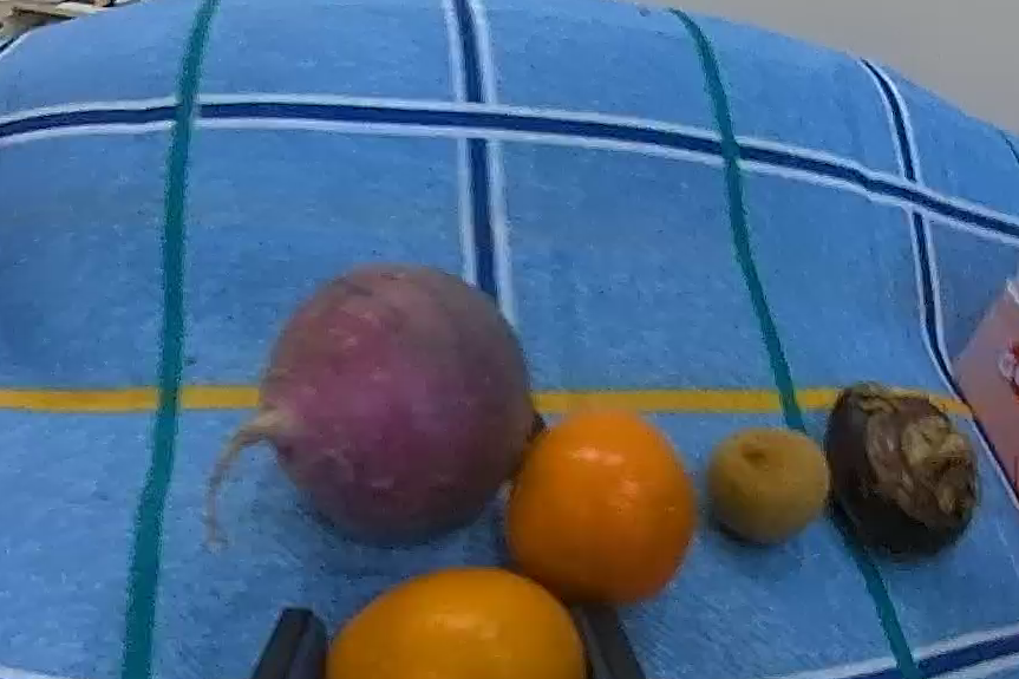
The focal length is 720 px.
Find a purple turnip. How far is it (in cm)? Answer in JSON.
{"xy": [399, 402], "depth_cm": 11.6}
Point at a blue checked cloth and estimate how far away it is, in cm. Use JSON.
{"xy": [350, 171], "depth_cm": 17.9}
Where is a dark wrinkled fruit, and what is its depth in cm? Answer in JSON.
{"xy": [905, 484], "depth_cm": 14.0}
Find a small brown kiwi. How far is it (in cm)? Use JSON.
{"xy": [769, 484], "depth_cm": 14.1}
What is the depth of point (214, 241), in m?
0.17
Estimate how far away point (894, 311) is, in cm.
20.4
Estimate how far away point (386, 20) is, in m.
0.19
